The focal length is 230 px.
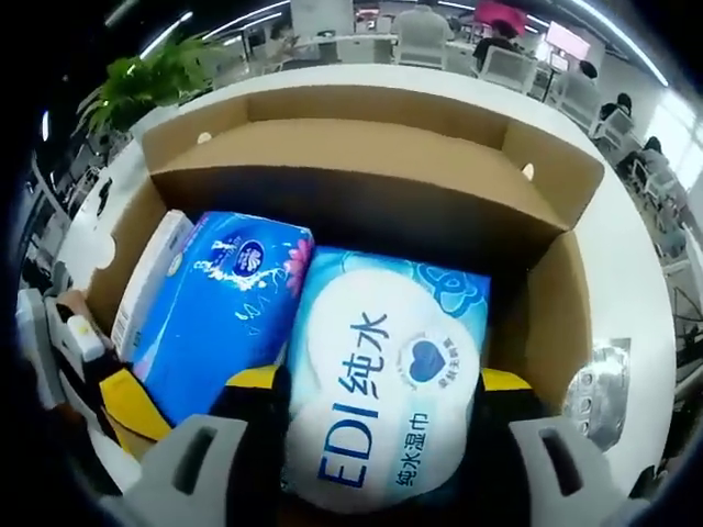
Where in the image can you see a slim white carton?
(148, 280)

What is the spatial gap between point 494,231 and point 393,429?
9.0 cm

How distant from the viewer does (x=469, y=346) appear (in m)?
0.08

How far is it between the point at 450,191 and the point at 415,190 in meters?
0.01

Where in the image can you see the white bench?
[632, 286]

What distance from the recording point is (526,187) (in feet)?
0.35

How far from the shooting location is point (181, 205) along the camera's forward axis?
12.9cm

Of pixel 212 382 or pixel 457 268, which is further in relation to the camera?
pixel 457 268

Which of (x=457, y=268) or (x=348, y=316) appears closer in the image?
(x=348, y=316)

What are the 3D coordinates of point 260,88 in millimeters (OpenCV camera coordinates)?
(-318, -522, 462)

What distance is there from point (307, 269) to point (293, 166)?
0.160ft

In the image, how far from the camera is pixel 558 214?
8.3cm

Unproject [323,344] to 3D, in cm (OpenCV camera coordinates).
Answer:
(-1.8, 2.9, 8.4)

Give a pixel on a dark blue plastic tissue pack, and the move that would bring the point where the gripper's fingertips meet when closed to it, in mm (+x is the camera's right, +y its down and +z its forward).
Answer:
(225, 302), offset (-79, -39, -35)

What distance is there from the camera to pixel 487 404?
0.07m

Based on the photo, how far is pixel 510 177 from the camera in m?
0.11

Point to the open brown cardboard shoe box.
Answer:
(363,165)

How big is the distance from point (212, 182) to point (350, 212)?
0.289 ft

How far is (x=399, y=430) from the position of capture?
69 millimetres

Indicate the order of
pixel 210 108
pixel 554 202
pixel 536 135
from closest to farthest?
pixel 554 202
pixel 536 135
pixel 210 108

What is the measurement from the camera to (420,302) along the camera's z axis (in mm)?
91
